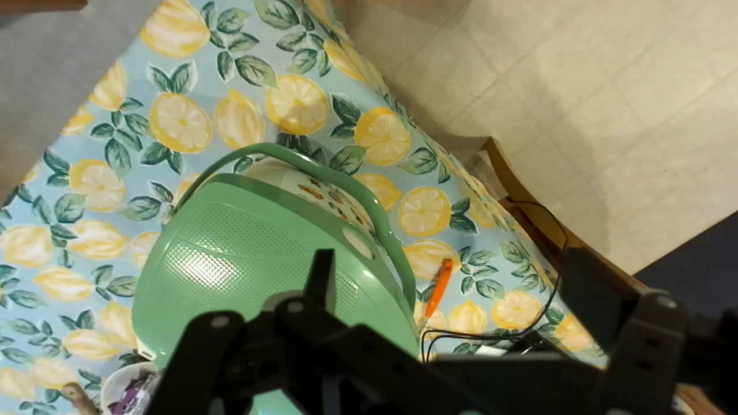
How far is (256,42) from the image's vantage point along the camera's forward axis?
537 mm

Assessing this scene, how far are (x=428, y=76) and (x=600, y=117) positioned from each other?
1.651 feet

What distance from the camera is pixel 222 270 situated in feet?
1.208

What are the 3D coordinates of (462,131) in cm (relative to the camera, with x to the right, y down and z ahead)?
(26.4, -22.9, 123.3)

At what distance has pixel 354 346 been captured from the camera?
9.2cm

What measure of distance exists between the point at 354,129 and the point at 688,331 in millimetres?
480

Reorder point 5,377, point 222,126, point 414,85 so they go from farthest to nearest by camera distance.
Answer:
point 414,85 > point 5,377 > point 222,126

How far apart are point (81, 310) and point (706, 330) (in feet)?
2.637

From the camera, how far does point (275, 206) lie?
35.7cm

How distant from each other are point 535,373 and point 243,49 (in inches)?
21.35

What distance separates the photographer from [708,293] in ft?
4.272

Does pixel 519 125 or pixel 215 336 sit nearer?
pixel 215 336

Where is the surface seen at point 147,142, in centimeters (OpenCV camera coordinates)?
(-30.2, -9.1, 57.0)

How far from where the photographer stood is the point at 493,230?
61.4cm

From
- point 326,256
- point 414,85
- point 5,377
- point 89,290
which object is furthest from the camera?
point 414,85

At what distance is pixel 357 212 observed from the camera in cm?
51.6

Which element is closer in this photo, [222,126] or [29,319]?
[222,126]

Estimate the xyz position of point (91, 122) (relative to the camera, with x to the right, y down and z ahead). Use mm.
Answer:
(-371, -116, 560)

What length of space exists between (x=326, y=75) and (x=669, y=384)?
0.522 m

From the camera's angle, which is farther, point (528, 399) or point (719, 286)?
point (719, 286)

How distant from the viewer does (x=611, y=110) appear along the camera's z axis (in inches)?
46.97

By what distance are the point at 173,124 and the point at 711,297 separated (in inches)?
60.60

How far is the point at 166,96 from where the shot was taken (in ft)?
1.801
